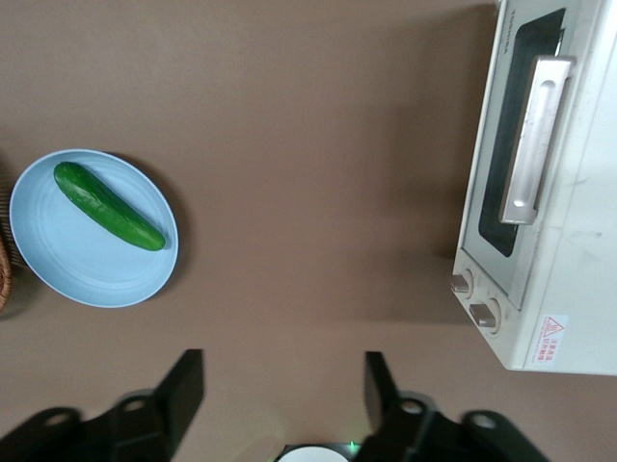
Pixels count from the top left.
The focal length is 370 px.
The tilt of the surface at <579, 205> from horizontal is 3°.
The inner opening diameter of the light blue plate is 208 mm.
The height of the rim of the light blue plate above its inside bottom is 19 mm.
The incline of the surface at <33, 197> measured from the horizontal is 27°.
